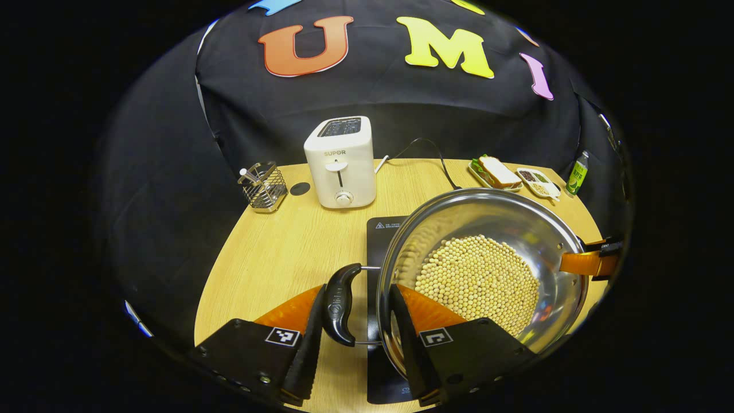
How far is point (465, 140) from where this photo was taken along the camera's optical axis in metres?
0.54

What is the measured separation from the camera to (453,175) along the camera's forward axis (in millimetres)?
453

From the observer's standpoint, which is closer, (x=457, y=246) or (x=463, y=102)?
(x=457, y=246)

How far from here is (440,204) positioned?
18.2cm

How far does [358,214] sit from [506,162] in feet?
2.31

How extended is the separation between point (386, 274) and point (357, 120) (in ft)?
1.23

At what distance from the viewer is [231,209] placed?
566 mm

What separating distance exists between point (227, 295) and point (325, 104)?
0.59 meters

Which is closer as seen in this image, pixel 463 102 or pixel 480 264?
pixel 480 264

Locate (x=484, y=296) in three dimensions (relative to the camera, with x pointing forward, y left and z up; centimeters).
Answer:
(15.2, -13.2, -11.1)

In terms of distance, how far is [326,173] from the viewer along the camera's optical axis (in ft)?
0.99

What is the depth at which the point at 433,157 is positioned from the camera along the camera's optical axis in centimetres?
58.8

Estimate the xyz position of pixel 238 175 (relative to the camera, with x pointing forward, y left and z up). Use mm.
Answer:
(575, 497, 149)

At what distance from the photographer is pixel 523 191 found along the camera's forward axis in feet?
1.24

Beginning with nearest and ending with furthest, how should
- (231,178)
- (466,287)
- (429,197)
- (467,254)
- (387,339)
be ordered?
(387,339) < (466,287) < (467,254) < (429,197) < (231,178)

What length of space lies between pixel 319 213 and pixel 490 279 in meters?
0.32

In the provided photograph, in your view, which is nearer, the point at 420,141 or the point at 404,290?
the point at 404,290

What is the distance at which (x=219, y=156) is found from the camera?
1.527ft

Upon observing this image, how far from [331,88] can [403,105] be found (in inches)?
9.05

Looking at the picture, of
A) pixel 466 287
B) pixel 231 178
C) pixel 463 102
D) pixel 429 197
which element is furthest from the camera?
pixel 231 178

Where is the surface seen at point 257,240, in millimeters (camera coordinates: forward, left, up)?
(308, 214, -67)

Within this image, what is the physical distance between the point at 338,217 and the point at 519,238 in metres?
0.32

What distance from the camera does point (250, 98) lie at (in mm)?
393
